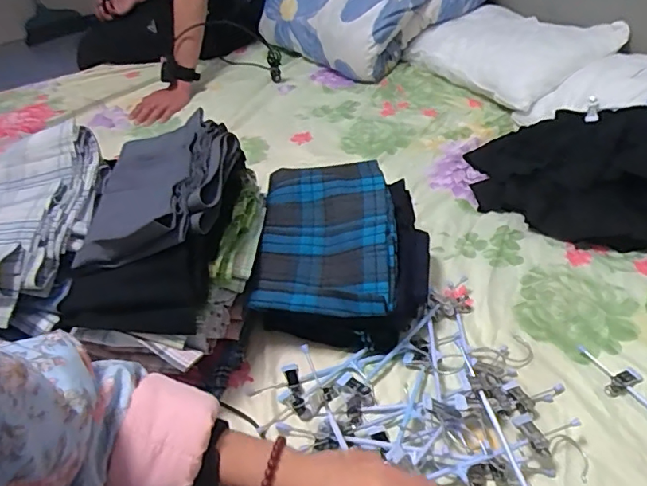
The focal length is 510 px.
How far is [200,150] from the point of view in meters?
0.658

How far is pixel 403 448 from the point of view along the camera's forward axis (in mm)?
581

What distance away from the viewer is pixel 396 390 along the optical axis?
26.48 inches

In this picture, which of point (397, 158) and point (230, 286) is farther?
point (397, 158)

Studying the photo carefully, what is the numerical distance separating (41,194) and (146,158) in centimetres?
14.1

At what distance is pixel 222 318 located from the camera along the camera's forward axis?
0.643 m

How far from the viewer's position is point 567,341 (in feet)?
2.296

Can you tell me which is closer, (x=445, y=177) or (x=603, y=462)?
(x=603, y=462)

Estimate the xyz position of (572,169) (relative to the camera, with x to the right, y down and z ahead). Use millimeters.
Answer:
(414, -122, 856)

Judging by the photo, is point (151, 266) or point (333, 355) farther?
point (333, 355)

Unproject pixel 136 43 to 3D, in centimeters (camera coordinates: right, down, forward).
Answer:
(-53.3, -56.8, 146.8)

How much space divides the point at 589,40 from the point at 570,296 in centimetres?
63.8

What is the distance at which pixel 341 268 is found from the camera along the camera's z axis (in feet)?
2.295

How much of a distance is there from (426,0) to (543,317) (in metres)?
0.838

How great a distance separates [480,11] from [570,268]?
2.549 ft

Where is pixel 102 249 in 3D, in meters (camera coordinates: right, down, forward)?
(-0.266, 0.008, 0.619)

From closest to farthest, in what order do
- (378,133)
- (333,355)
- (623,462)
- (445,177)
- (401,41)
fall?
(623,462) → (333,355) → (445,177) → (378,133) → (401,41)

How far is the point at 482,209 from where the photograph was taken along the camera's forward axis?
0.913 meters

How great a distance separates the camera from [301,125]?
120.6 cm

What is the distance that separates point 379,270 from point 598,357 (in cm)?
30.9

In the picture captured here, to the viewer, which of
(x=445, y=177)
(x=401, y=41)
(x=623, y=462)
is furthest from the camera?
(x=401, y=41)

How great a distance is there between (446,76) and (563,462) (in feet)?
3.003

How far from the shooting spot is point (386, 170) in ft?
3.346
